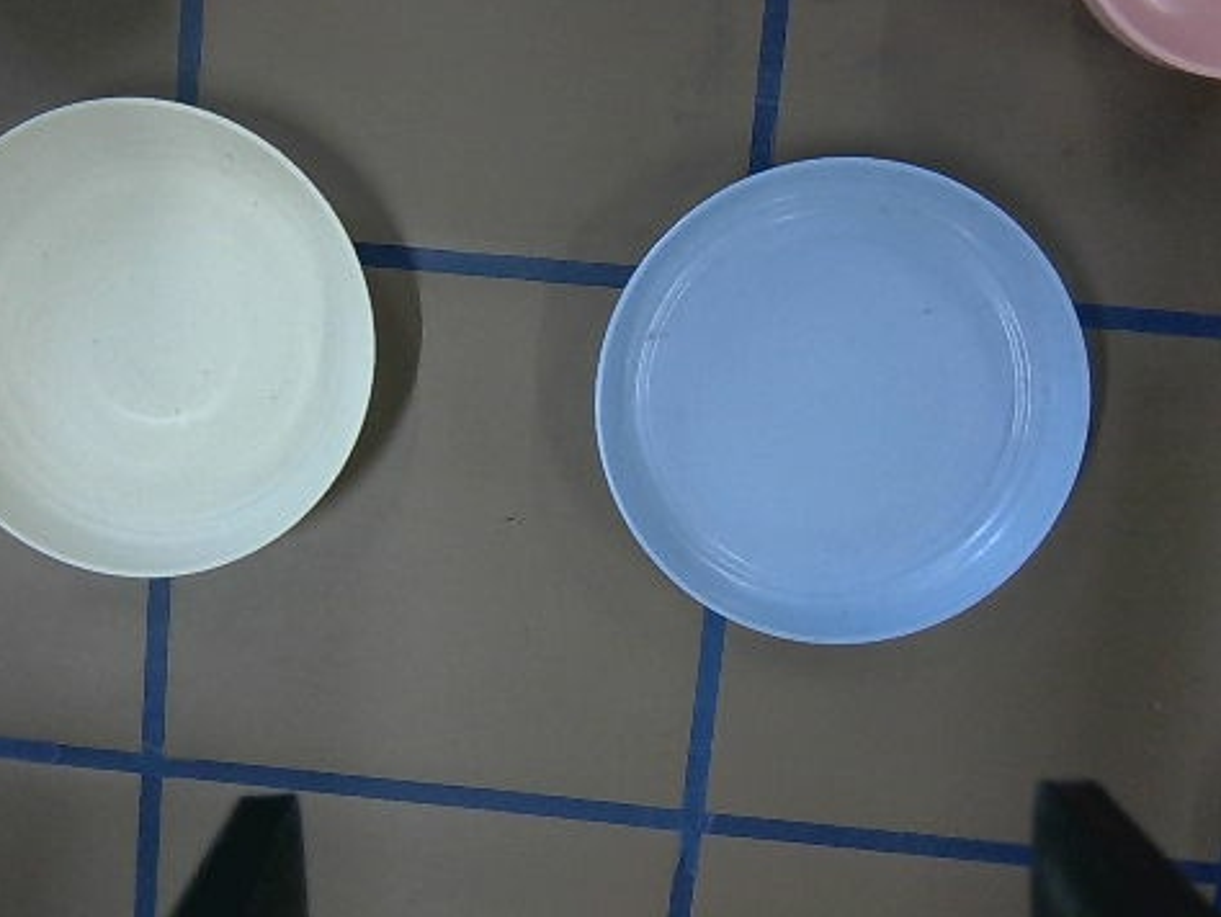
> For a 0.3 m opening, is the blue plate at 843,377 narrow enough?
Yes
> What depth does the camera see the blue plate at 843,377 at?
0.509 m
